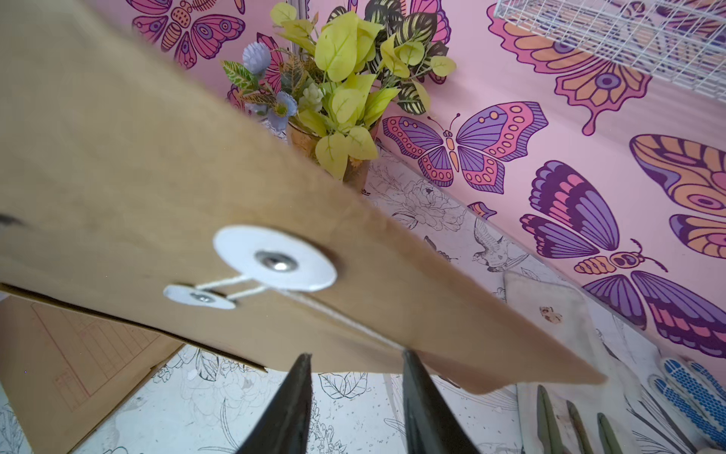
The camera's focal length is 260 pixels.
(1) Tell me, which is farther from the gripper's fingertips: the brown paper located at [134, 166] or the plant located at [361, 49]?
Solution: The plant.
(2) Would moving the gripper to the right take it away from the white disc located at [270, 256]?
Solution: Yes.
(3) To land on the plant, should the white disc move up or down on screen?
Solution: Up.
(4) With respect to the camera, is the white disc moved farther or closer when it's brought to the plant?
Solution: Farther.
